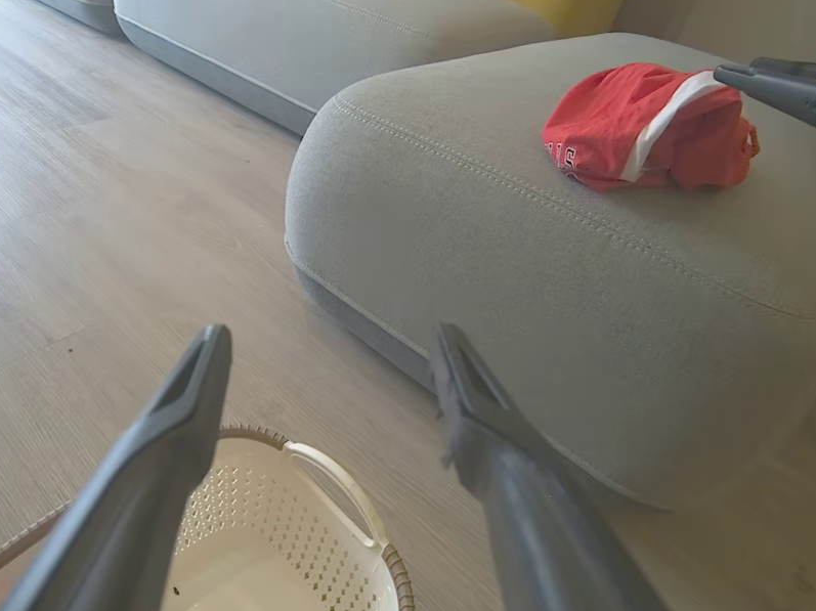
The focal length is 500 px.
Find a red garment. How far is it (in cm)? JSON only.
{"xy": [646, 126], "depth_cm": 40.0}
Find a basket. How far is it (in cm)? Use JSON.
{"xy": [287, 583], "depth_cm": 46.9}
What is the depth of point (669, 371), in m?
0.411
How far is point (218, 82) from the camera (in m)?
1.293
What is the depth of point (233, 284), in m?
0.812
